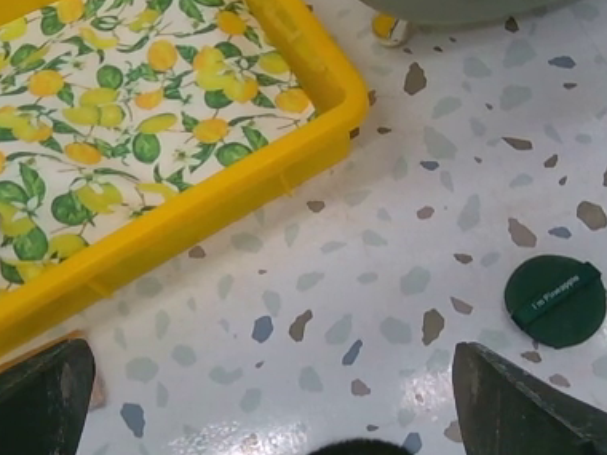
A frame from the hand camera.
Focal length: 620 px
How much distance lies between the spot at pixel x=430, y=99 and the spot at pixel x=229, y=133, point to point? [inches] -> 5.1 in
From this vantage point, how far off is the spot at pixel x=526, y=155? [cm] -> 37.2 cm
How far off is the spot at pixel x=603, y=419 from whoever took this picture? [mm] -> 94 mm
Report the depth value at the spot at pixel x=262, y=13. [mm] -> 418 mm
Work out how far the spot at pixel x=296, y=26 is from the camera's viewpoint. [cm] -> 36.7 cm
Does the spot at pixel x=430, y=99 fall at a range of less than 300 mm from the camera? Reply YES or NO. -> NO
